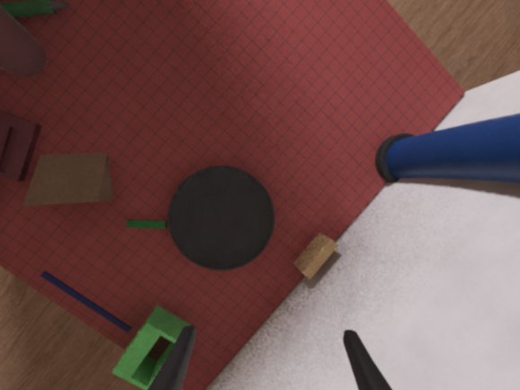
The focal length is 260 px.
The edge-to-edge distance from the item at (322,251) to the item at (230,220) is 6 cm.
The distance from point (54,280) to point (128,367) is 19 cm.
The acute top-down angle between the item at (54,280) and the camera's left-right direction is 40 deg.
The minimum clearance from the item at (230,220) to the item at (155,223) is 1 cm.
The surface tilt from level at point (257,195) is 22 deg.
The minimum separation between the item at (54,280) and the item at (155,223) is 14 cm.
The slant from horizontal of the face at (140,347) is 0 deg.
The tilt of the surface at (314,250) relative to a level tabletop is 89 deg.
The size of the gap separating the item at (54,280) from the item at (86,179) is 11 cm.
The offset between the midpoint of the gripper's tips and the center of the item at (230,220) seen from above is 3 cm.
